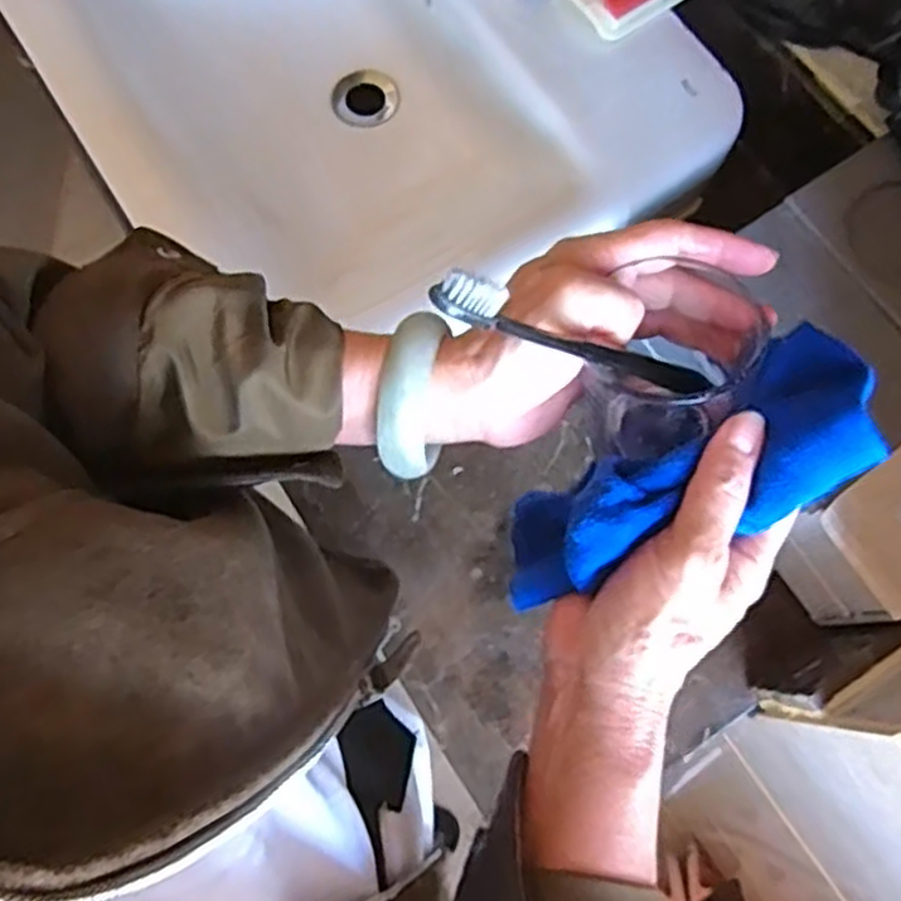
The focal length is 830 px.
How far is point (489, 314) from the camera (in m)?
0.307
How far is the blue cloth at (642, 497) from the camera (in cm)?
33.2
